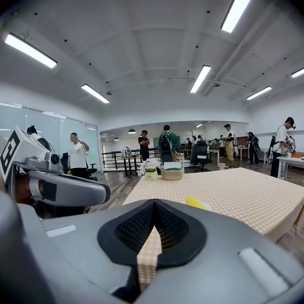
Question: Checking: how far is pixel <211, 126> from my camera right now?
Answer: approximately 5.28 m

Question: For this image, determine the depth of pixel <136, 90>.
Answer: approximately 3.43 m

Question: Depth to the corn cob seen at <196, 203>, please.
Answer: approximately 0.33 m

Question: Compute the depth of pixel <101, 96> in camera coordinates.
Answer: approximately 2.40 m

